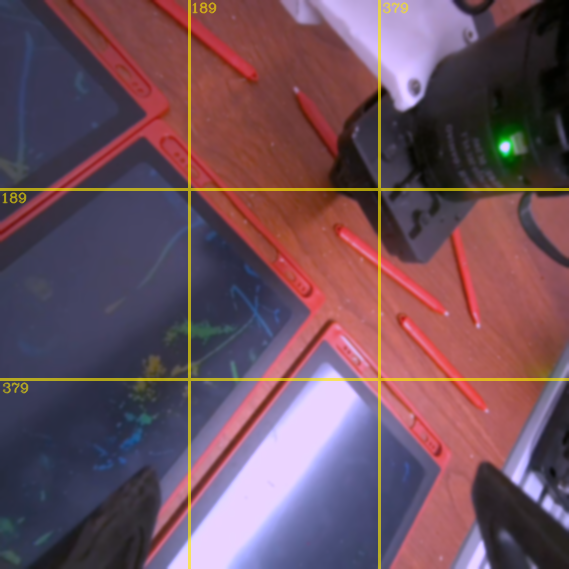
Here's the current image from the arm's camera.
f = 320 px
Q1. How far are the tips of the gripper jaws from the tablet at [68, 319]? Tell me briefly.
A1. Roughly 14.6 cm.

